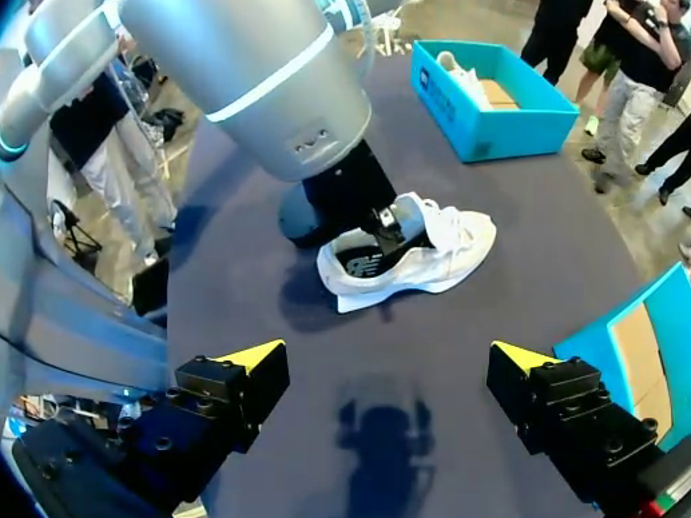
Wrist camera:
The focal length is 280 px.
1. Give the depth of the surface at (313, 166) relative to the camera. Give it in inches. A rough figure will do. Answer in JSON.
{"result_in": 7}
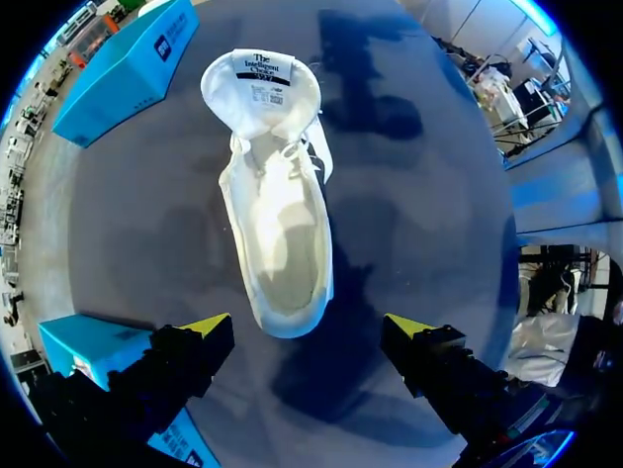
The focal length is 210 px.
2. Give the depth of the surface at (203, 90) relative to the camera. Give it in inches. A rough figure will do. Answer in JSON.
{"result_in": 4}
